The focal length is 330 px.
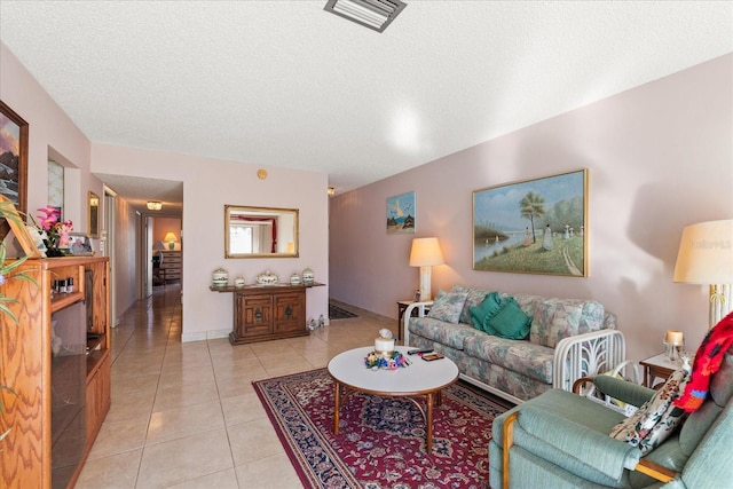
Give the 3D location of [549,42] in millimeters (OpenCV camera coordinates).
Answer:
(1141, -1258, 2062)

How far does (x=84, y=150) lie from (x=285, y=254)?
272 cm

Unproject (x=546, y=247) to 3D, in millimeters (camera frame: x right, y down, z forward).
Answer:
(1795, 34, 3287)

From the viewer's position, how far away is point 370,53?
2.19m

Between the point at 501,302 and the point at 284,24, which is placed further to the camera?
the point at 501,302

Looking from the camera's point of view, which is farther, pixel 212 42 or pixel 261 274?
pixel 261 274

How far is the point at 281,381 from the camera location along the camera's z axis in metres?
3.19

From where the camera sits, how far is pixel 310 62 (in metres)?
2.30

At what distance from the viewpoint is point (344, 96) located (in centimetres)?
282

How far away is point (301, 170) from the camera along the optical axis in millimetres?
5320

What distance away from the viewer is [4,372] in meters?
1.34

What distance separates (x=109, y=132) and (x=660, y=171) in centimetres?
528

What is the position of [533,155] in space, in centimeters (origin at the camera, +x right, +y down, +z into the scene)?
(173, -93, 344)

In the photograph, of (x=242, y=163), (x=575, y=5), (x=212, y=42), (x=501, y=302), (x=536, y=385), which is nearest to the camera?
(x=575, y=5)

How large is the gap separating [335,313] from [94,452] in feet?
15.0

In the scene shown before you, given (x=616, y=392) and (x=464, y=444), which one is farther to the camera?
(x=464, y=444)

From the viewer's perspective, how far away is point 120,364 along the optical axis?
3.61m

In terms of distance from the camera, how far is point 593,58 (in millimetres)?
2258

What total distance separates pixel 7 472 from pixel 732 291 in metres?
3.94

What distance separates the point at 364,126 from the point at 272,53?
4.73ft

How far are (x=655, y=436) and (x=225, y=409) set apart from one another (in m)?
2.69

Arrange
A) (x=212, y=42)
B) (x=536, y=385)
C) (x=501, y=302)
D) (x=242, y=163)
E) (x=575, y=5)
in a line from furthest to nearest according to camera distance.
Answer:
(x=242, y=163) > (x=501, y=302) > (x=536, y=385) > (x=212, y=42) > (x=575, y=5)

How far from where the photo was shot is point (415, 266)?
4703 millimetres
